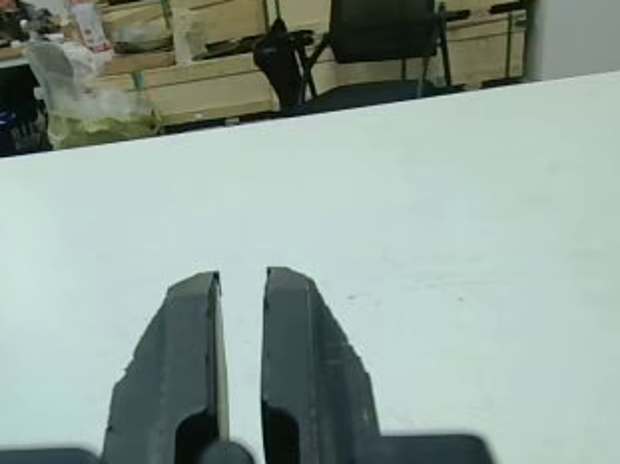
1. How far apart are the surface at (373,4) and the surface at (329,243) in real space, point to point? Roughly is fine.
approx. 212 cm
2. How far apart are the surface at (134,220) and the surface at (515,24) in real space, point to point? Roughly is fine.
approx. 239 cm
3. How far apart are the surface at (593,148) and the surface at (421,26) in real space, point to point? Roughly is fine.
approx. 193 cm
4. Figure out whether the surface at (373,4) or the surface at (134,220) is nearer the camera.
the surface at (134,220)
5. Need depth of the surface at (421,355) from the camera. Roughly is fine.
approx. 24 cm
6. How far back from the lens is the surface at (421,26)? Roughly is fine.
approx. 224 cm
